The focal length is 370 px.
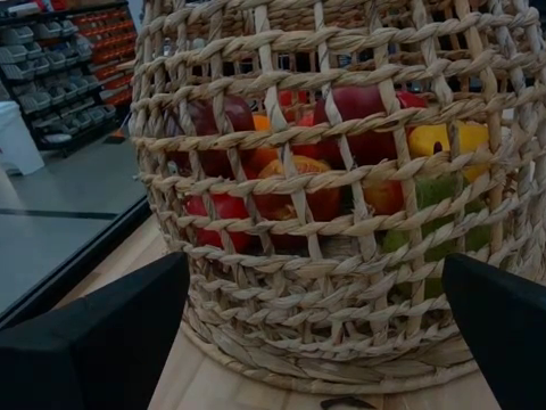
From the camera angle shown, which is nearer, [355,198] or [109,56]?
[355,198]

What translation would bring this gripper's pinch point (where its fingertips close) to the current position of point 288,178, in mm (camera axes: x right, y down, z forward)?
(-8, -33, 70)

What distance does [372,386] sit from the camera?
0.733 ft

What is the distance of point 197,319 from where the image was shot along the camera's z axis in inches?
11.54

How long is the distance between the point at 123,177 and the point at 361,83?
3468mm

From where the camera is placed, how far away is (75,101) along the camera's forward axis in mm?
4298

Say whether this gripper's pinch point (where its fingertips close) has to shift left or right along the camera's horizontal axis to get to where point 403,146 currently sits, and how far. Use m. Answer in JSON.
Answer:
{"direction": "right", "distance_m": 0.045}

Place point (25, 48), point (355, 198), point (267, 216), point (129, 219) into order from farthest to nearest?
point (25, 48)
point (129, 219)
point (267, 216)
point (355, 198)

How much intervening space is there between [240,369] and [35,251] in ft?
9.02

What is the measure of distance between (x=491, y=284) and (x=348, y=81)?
0.11 metres

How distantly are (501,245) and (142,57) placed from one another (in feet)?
0.78

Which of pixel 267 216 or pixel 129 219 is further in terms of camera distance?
pixel 129 219

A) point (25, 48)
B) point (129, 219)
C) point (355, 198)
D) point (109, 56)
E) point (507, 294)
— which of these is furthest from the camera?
point (109, 56)

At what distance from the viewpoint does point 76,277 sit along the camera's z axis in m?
0.40

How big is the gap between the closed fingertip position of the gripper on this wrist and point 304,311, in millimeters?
106

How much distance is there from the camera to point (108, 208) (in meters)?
2.85

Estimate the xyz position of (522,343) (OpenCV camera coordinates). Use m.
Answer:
(0.053, 0.029, 0.075)

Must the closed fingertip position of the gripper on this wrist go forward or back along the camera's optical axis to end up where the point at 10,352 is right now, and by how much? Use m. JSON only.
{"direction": "back", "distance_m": 0.062}

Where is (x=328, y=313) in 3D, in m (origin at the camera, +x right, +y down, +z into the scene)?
(0.030, 0.060, 0.200)

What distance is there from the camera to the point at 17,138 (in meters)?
3.64

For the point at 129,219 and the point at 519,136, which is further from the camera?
the point at 129,219

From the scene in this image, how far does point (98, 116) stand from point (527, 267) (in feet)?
16.30

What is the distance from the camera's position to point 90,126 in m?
4.40

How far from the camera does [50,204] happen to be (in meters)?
3.14

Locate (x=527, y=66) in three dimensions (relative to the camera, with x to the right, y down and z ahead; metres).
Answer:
(0.133, -0.072, 0.185)

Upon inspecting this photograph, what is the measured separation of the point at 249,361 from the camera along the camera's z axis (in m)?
0.26

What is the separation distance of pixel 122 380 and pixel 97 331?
15mm
